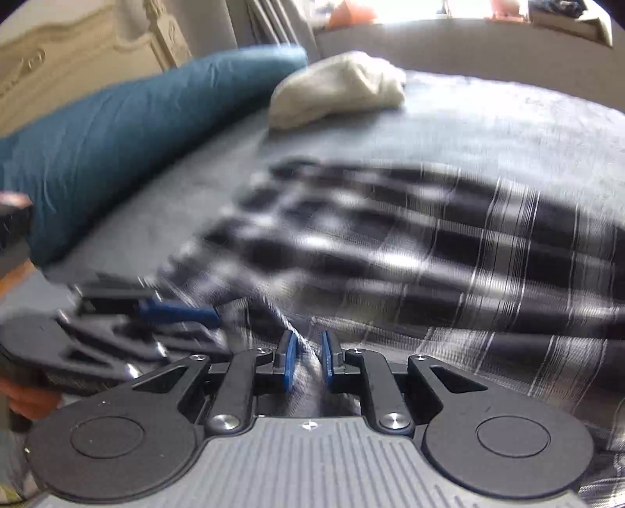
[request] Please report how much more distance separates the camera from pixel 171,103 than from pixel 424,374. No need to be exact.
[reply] 402 mm.
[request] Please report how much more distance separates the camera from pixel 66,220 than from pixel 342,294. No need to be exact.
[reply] 223 mm.
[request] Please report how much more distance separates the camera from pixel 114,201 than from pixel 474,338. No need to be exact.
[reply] 323 mm.
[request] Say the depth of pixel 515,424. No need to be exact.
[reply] 43 mm.
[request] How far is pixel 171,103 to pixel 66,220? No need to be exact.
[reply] 317 mm.
